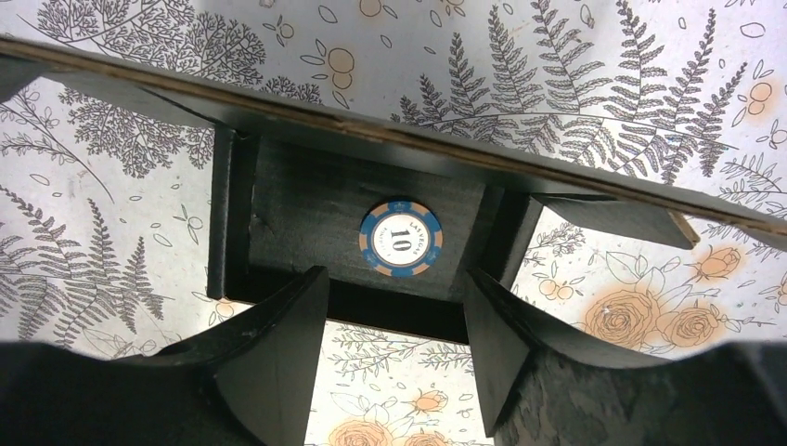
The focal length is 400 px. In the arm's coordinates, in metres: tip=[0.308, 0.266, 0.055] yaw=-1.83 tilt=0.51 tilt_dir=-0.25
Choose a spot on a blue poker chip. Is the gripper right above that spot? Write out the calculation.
Blue poker chip: at (400, 239)
Going straight down, the gripper lands at: (396, 232)
Offset right in the image ≈ 0.002 m
Offset up in the image ≈ -0.004 m
Image right, in the arm's axes = (cos(yaw), sin(yaw)) = (cos(-1.83), sin(-1.83)) = (-0.256, -0.967)
Image up, in the arm's axes = (-sin(yaw), cos(yaw)) = (0.967, -0.256)
Move = offset right × image right + offset up × image up = 0.002 × (-0.256, -0.967) + (-0.004) × (0.967, -0.256) = (-0.004, -0.001) m
New position = tip + move = (0.308, 0.266) + (-0.004, -0.001) = (0.304, 0.265) m
Distance to move = √((-0.004)² + (-0.001)²) = 0.004 m
Lined up (within 0.02 m)? 0.004 < 0.02, so yes
